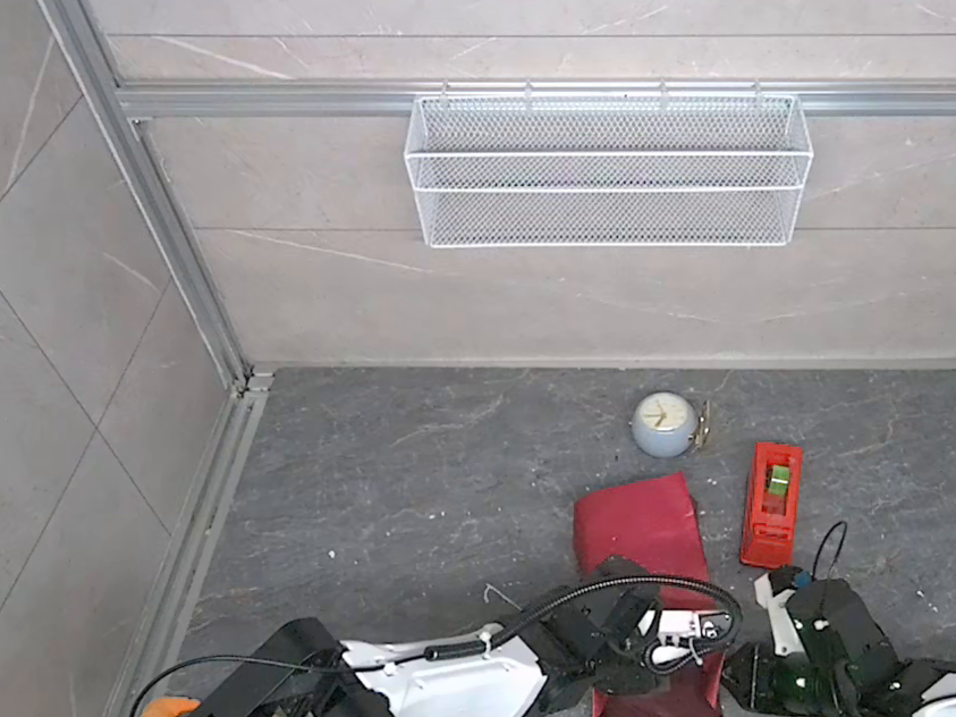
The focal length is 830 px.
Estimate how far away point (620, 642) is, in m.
0.724
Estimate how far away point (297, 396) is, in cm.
119.4
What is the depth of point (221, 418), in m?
1.241
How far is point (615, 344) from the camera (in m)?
1.240
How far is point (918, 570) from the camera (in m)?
1.017
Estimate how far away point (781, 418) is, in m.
1.162
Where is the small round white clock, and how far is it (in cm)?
(663, 423), 111.0 cm
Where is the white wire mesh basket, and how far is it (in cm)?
(467, 184), 95.2 cm
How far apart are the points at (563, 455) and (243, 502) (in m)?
0.425
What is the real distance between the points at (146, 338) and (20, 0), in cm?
37.6
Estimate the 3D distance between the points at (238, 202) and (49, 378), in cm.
32.3
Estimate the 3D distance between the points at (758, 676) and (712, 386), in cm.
51.4
